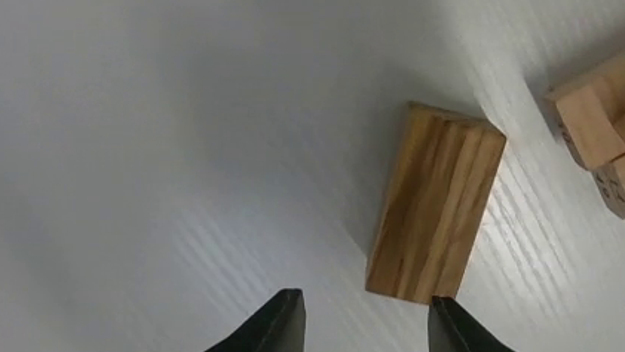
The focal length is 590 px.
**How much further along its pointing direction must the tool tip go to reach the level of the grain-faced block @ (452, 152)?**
5 cm.

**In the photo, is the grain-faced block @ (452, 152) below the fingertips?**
No.

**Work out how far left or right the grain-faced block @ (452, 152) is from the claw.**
Right: 3 cm.

